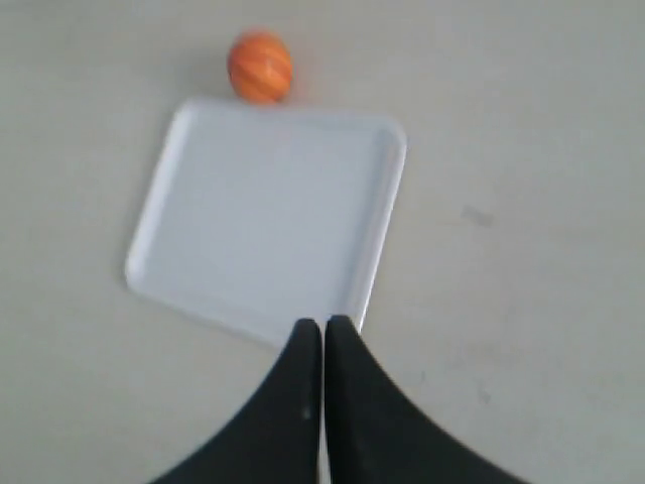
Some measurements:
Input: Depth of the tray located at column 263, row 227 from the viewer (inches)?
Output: 18.2 in
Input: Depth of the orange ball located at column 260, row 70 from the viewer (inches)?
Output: 17.7 in
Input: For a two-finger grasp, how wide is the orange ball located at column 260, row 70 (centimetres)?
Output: 5.9 cm
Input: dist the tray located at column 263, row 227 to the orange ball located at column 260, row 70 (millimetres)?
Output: 143 mm
